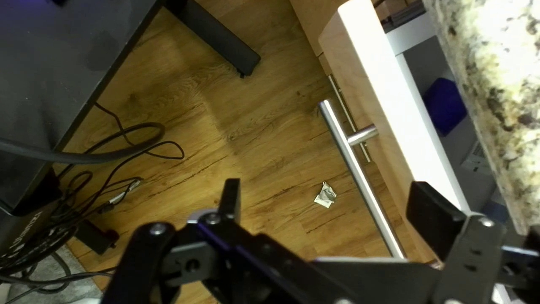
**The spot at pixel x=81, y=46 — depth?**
~26.5 cm

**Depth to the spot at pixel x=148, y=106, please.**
~97.9 cm

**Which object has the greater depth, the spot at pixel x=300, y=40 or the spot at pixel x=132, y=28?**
the spot at pixel x=300, y=40

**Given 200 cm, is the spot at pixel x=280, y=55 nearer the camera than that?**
yes

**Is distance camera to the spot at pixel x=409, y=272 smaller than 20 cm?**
yes

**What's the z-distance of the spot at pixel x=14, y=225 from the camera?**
~31.0 cm

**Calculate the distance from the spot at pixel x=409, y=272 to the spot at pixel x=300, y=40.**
~90.6 cm

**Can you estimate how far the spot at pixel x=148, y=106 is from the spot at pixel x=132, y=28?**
~77.0 cm

